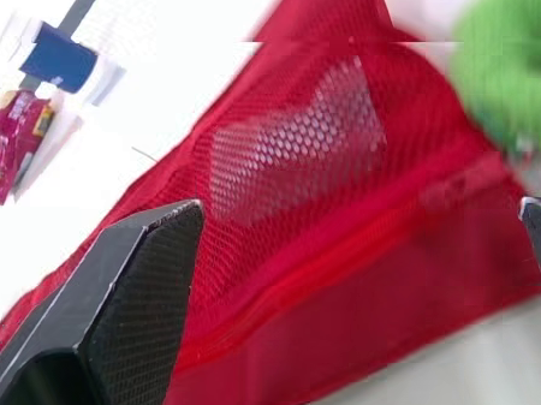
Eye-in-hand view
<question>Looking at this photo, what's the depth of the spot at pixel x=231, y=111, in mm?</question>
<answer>207 millimeters</answer>
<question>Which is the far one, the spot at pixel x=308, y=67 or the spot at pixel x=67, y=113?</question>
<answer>the spot at pixel x=67, y=113</answer>
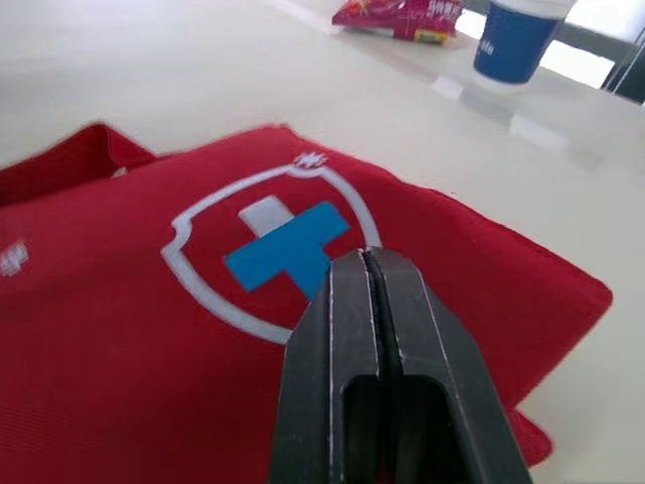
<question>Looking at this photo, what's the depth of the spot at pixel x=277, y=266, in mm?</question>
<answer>113 millimeters</answer>
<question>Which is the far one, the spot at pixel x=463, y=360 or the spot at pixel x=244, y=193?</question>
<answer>the spot at pixel x=244, y=193</answer>
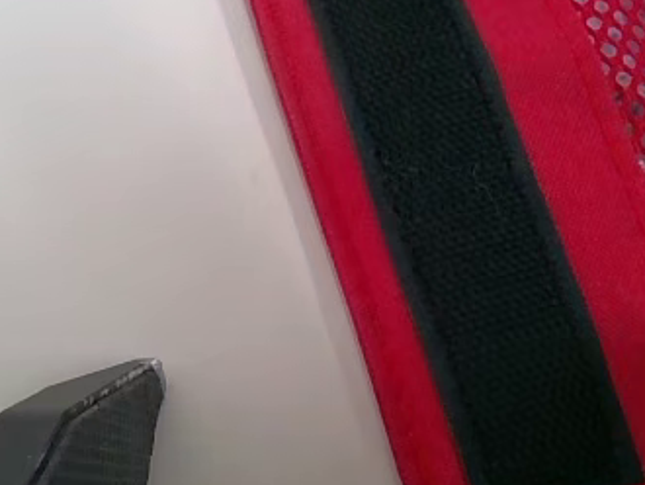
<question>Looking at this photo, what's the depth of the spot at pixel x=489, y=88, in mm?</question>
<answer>118 millimeters</answer>
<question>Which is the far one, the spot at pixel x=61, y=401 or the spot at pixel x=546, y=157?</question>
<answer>the spot at pixel x=546, y=157</answer>
